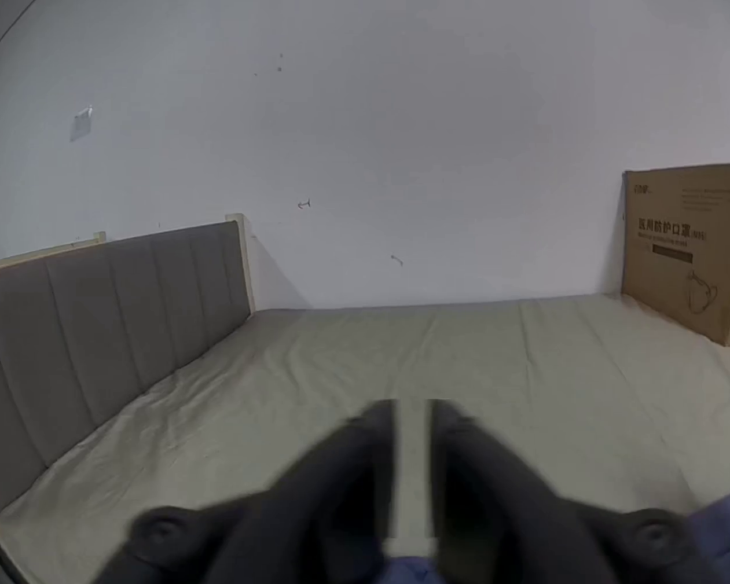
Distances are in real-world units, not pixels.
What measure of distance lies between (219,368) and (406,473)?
0.573 metres

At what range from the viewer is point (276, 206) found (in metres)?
1.206

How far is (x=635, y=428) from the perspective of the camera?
1.296 ft

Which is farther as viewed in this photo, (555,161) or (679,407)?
(555,161)

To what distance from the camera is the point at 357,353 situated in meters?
0.842

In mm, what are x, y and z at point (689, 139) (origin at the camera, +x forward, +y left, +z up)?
(827, -1398, 639)

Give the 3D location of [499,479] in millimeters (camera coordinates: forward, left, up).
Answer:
(65, -29, -45)

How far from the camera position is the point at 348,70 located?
1.025 m

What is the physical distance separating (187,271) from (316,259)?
1.632 feet

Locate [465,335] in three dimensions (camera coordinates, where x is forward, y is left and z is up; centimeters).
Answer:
(88.2, -27.6, -12.6)

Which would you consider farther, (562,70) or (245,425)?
(562,70)

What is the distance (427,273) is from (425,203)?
0.256 metres

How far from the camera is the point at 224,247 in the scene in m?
1.080

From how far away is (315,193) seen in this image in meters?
1.170

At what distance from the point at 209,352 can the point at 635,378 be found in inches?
42.98

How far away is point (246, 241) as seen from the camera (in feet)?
4.133

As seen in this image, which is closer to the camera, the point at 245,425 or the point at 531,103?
the point at 245,425

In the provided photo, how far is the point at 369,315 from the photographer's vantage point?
1124 mm

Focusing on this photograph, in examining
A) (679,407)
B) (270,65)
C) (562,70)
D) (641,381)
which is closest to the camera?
(679,407)

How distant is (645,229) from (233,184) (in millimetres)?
1592

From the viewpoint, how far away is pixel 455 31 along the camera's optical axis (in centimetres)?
91.6

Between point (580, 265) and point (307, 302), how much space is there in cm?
108.6

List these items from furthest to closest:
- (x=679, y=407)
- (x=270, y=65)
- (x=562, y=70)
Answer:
(x=270, y=65), (x=562, y=70), (x=679, y=407)
